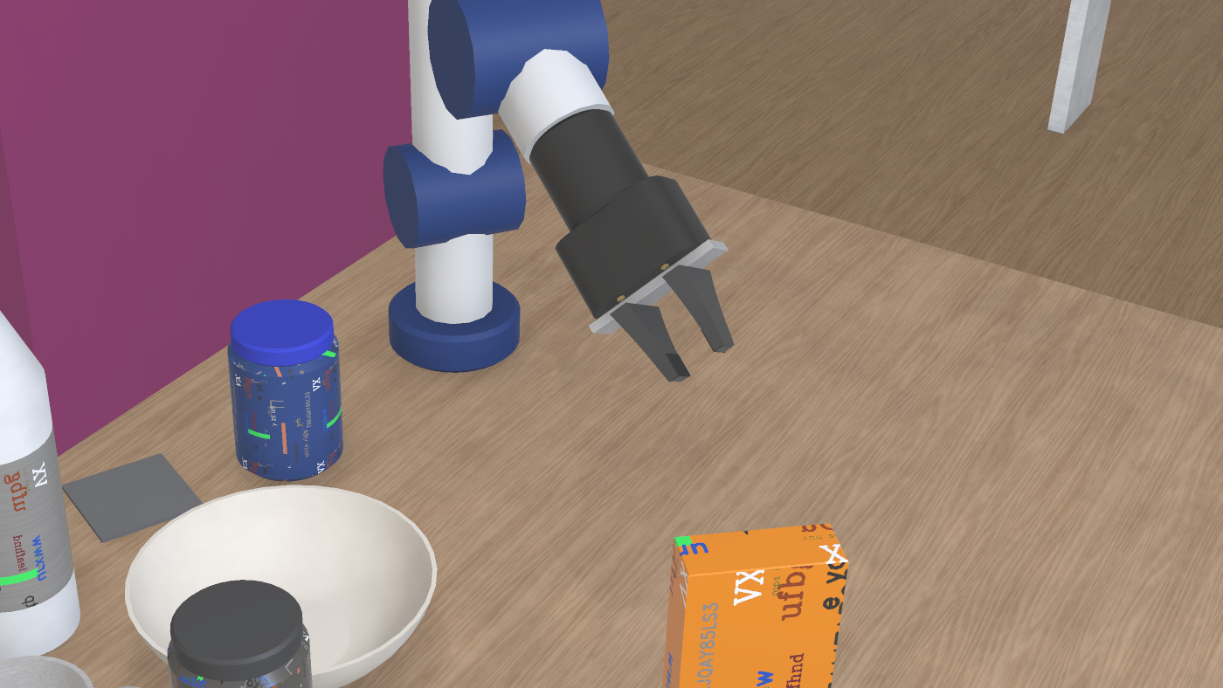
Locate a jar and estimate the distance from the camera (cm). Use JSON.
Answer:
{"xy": [286, 389], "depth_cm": 125.4}

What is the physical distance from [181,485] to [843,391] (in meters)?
0.526

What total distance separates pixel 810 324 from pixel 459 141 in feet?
1.189

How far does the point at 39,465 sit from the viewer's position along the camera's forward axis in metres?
1.073

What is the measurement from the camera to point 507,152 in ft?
4.553

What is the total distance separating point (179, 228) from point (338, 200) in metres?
0.320

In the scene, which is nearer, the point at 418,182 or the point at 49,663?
the point at 49,663

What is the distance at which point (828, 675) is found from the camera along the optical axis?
1035 mm

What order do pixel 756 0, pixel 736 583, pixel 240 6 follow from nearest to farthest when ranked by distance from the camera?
pixel 736 583
pixel 240 6
pixel 756 0

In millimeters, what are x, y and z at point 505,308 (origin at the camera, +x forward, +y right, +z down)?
(1460, -87, -29)

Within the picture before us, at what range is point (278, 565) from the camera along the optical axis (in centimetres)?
119.7

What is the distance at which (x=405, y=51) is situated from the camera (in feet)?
8.074

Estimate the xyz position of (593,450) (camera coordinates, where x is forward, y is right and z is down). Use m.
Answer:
(1.352, -0.014, 0.082)

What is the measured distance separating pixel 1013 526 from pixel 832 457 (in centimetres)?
14.7

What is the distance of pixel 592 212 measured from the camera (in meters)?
1.062

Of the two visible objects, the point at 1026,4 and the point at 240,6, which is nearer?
the point at 240,6

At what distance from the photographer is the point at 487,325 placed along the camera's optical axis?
1.437 meters

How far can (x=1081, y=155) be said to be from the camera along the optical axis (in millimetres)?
3766
